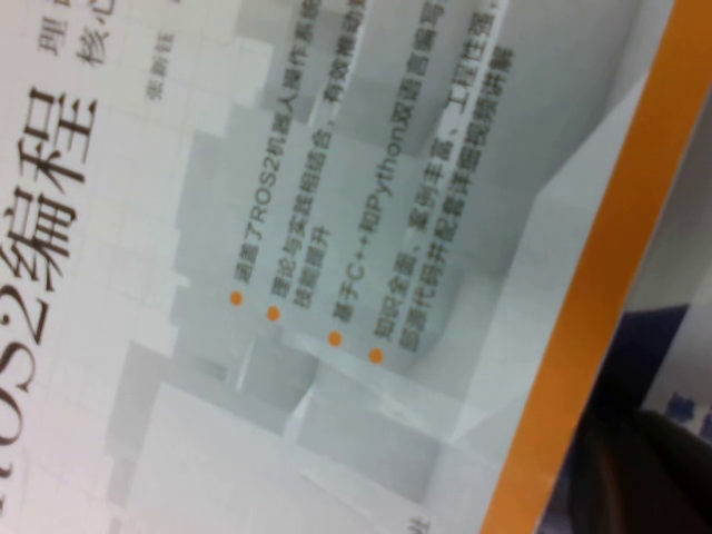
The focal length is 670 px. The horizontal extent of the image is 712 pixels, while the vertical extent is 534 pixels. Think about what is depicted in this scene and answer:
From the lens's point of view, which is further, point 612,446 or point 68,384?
point 68,384

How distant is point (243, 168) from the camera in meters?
0.132

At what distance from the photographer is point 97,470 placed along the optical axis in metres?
0.151

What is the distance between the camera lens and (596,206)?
0.112 m

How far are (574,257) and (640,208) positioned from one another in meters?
0.013

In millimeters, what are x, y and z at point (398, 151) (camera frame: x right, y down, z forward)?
(8, -23, 121)

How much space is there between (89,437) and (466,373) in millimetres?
86

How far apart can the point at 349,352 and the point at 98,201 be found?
63 mm

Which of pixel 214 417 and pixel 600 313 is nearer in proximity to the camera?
pixel 600 313

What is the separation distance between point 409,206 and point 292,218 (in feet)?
0.076

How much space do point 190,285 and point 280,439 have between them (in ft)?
0.119

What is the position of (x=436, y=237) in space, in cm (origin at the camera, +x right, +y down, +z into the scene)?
(1.5, -0.8, 12.1)

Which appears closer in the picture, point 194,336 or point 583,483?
point 583,483

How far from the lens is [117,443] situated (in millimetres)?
148

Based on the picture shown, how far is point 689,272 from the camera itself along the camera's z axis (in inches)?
4.78

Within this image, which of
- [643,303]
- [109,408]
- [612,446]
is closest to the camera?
[612,446]

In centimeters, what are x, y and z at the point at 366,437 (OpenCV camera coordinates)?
(0.2, 3.0, 12.9)

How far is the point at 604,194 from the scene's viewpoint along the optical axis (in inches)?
4.37

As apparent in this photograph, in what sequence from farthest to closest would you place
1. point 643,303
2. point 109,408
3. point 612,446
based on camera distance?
point 109,408
point 643,303
point 612,446

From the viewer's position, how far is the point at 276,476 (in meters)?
0.137

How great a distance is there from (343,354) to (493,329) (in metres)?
0.029

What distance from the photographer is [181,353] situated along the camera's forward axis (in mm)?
140

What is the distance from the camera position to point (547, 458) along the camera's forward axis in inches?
4.67
